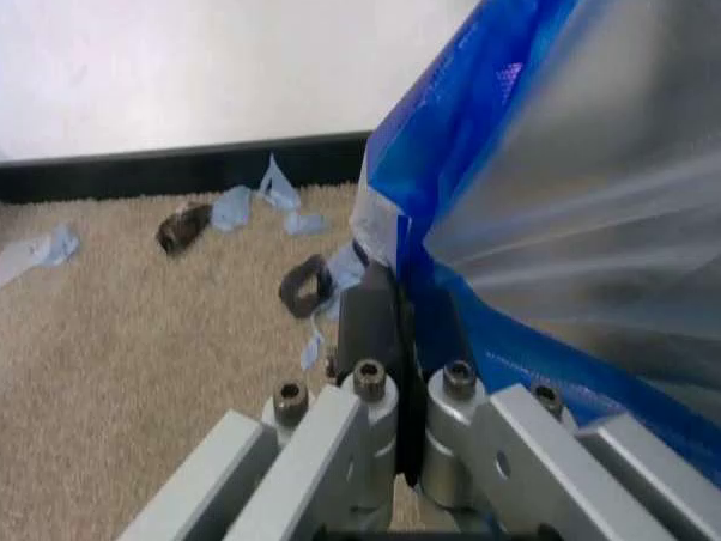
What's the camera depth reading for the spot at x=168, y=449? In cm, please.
30.3 centimeters
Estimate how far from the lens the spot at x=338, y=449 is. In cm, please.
7.1 centimeters
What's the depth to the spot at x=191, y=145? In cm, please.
46.5 centimeters
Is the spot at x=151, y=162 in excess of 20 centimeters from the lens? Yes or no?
yes
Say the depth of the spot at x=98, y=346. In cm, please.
37.1 centimeters
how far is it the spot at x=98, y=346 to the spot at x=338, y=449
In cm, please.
39.2 centimeters
